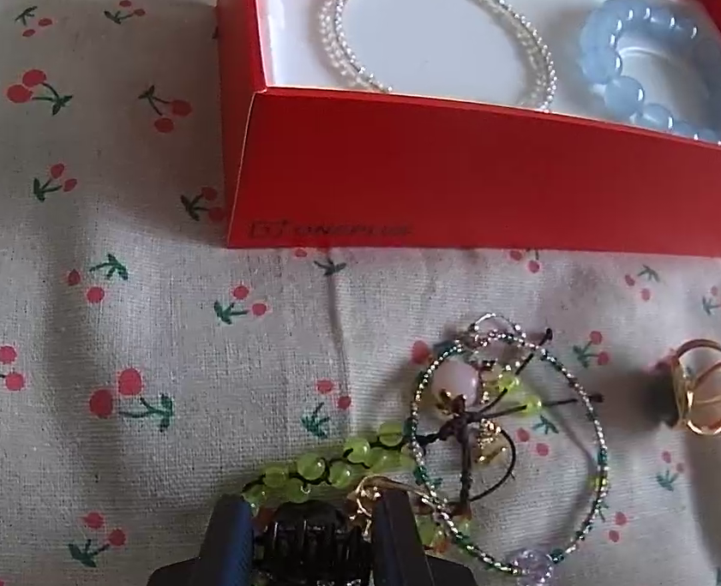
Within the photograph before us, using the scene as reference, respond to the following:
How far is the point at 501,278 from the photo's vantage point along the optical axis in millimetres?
173

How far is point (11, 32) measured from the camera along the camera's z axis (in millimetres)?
159

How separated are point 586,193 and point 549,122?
0.114 ft

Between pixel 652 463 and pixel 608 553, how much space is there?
0.031 m

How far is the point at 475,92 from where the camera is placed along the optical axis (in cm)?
15.3

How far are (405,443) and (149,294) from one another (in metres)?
0.069

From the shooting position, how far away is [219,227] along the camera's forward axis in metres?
0.157

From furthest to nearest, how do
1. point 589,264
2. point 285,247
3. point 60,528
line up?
point 589,264
point 285,247
point 60,528

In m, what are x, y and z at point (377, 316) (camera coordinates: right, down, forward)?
(0.004, 0.006, 0.158)

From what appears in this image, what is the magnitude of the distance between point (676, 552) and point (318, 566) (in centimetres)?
10.7

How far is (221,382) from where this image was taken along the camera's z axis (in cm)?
13.9

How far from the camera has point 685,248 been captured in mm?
191

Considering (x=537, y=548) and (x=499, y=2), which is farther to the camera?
(x=499, y=2)

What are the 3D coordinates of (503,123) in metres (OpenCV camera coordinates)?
(0.029, -0.035, 0.124)

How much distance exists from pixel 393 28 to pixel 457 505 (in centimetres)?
12.1

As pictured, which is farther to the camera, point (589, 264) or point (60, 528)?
point (589, 264)

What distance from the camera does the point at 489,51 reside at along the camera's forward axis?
0.534 ft

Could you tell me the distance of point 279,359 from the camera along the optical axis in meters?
0.145

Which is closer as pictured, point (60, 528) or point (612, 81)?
point (60, 528)

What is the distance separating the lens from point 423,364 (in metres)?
0.156

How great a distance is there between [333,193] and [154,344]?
53 mm

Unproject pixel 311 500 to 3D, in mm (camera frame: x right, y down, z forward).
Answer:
(-10, 44, 130)

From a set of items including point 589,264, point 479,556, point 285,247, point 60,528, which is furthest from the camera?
point 589,264
